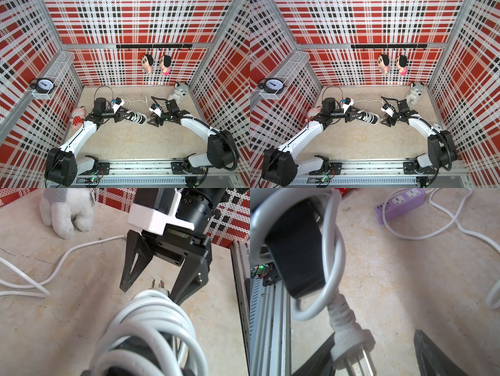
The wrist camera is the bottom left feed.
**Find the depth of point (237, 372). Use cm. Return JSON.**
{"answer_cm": 38.3}

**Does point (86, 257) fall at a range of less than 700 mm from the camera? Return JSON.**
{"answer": true}

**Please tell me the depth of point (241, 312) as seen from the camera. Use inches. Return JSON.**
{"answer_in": 19.2}

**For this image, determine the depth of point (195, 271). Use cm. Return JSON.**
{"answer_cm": 23.3}

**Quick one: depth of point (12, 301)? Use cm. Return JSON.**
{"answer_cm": 40.1}

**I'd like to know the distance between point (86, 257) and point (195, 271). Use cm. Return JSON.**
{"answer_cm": 34.3}

